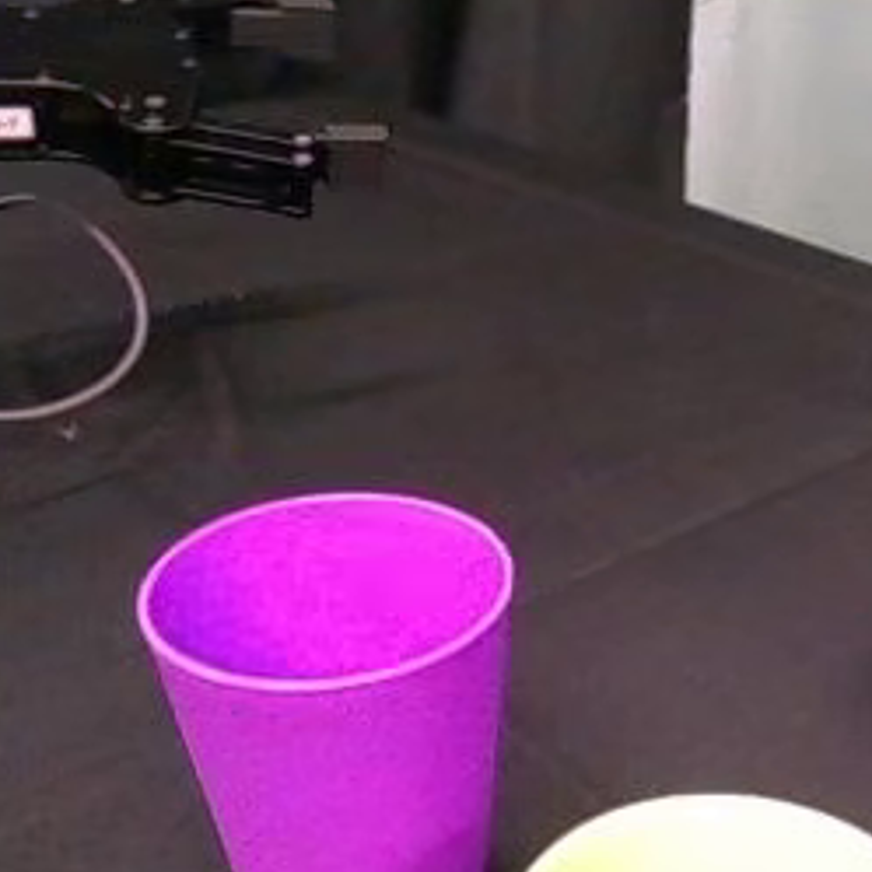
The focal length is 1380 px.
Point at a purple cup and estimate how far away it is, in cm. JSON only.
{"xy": [323, 632], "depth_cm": 27.1}
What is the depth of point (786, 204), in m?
1.021
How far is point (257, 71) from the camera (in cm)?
86.3
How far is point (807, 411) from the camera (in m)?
0.495
